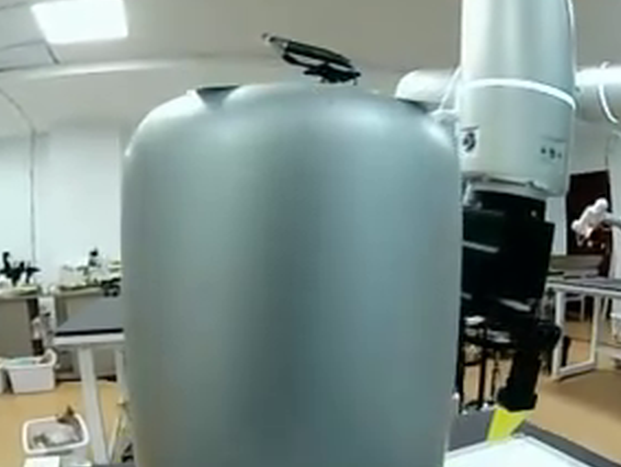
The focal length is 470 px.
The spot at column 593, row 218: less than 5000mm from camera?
yes
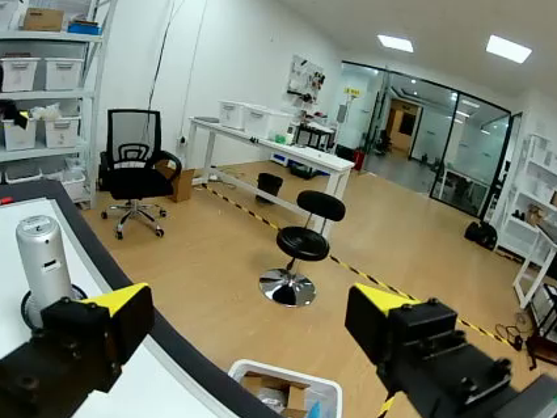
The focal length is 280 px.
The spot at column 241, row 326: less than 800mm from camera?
no
